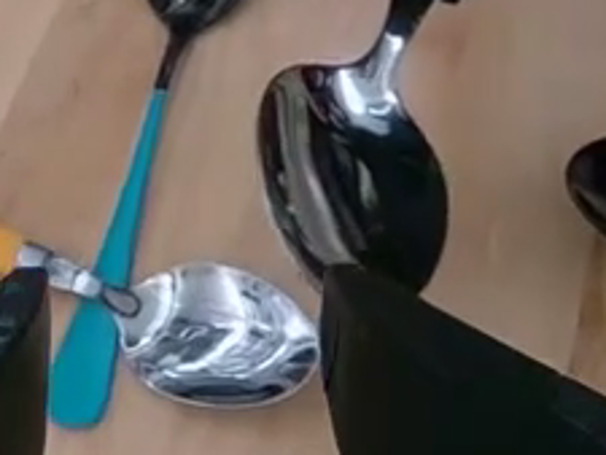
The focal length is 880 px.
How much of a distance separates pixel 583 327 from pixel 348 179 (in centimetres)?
10.8

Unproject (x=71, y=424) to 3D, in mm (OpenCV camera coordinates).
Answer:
(-66, 57, 246)

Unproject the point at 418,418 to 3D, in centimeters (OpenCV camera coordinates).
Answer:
(1.0, 1.7, 8.5)

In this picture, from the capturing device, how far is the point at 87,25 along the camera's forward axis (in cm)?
30.5

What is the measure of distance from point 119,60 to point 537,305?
152mm

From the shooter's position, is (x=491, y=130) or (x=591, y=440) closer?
(x=591, y=440)

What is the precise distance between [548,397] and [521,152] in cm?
20.8

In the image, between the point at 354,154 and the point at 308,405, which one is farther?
the point at 308,405

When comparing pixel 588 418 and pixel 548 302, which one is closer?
pixel 588 418

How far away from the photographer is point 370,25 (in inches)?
11.75

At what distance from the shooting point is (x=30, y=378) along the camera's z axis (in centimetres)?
8.7

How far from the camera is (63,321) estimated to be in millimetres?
259

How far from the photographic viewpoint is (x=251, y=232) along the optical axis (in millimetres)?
271

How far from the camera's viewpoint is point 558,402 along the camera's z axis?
7.7cm

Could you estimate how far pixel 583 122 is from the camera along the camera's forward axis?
281mm

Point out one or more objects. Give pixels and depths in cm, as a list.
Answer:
- silver-bowled orange-handled spoon [208, 337]: 23.8 cm

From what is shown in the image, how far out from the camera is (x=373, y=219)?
0.577ft

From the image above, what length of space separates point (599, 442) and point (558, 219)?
8.08 inches
